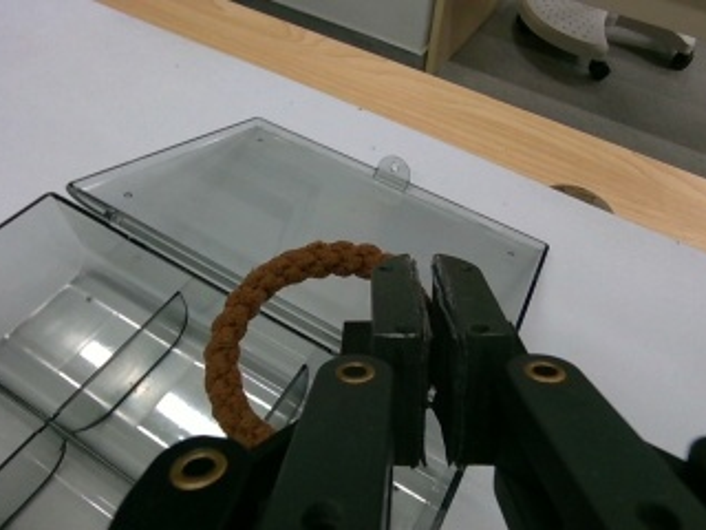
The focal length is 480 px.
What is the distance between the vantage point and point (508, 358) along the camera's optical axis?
0.074 metres

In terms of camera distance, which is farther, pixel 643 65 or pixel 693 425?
pixel 643 65

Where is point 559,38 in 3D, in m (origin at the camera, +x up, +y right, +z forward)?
(0.764, 0.697, 1.569)

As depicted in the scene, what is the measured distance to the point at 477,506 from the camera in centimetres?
16.8

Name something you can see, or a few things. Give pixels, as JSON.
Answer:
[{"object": "braided brown ring", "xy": [245, 321]}]

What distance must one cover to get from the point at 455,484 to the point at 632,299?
0.488 ft

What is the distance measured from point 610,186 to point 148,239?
0.280 m

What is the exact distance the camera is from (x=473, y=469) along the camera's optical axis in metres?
0.176

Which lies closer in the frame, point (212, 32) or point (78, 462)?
point (78, 462)

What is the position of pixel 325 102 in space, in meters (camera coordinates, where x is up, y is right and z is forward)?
(0.104, -0.017, 0.310)

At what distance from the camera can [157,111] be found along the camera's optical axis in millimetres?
298

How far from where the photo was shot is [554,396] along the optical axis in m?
0.062

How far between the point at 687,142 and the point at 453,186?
5.016 feet

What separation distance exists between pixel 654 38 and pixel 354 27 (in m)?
1.147

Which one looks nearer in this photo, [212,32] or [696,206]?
[696,206]

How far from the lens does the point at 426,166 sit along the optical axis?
0.911ft

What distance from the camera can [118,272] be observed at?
0.714 ft

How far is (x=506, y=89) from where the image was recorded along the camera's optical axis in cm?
151.9
